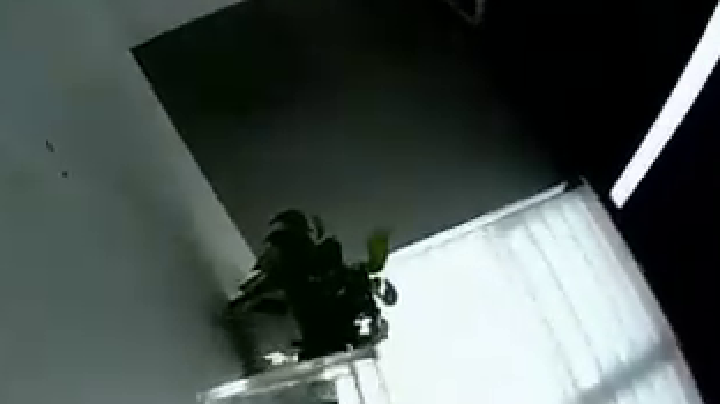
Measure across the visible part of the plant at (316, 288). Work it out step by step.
Real size ≈ 26.7 cm
Endpoints: (251, 273), (379, 303)
Size in the image = √((379 − 251)² + (303 − 273)²) = 131 px
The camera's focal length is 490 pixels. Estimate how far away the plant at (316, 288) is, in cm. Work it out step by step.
Distance = focal length × real size / size in the image = 490 × 26.7 / 131 = 99.9 cm
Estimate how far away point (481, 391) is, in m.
2.363
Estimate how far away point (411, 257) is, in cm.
269.1
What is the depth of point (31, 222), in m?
0.336
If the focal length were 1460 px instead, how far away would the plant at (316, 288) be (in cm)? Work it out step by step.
Distance = focal length × real size / size in the image = 1460 × 26.7 / 131 = 297.6 cm
